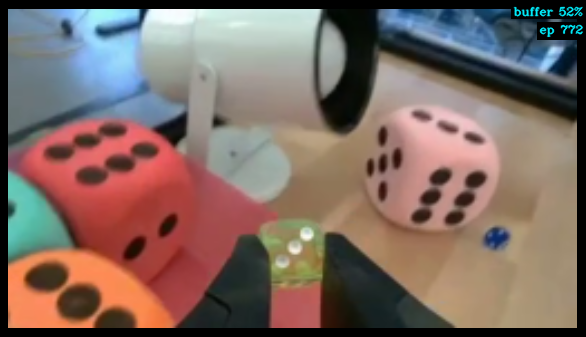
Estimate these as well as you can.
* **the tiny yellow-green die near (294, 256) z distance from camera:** 9.8cm.
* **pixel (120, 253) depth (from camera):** 23.1cm.
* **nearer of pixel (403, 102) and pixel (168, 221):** Pixel (168, 221).
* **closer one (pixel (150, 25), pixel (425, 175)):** Pixel (150, 25).
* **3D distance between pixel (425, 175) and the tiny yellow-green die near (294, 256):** 28.0cm.
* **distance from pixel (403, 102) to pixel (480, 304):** 30.3cm.
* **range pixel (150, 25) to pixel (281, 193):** 16.7cm.
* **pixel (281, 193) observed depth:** 39.2cm.
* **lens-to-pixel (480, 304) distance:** 34.1cm.
